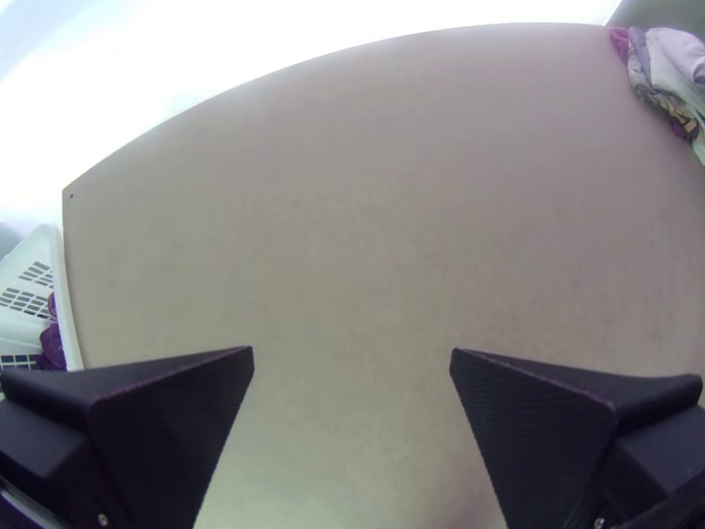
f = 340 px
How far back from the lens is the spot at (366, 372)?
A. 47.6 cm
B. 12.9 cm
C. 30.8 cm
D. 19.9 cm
C
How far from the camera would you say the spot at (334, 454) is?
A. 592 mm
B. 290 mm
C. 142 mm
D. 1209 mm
B
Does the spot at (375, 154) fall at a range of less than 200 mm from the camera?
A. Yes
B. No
B
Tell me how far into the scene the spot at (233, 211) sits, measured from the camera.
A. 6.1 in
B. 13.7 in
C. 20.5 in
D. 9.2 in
B
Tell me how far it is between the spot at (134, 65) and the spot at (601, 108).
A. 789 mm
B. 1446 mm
A
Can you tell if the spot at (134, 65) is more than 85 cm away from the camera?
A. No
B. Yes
A
